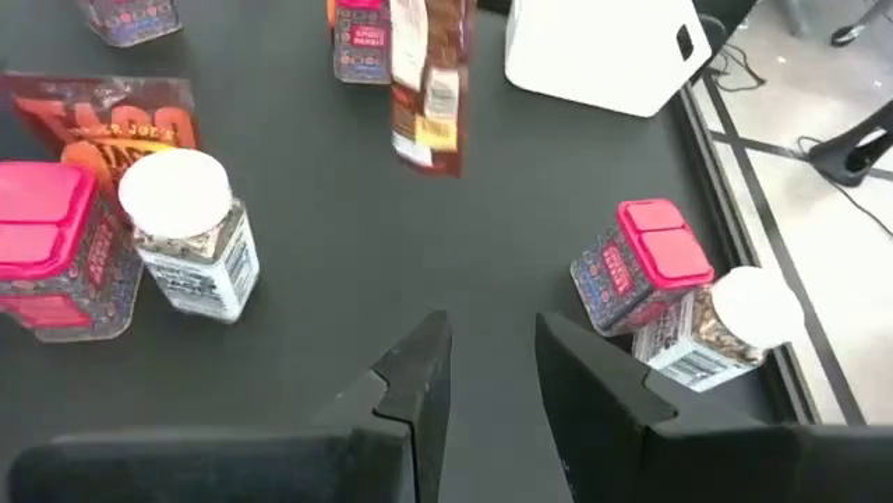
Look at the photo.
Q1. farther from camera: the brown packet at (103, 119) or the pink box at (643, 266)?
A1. pink box

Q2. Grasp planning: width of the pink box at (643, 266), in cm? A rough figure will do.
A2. 6

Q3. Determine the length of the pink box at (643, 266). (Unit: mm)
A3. 89

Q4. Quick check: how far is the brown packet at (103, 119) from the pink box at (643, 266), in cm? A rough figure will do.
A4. 31

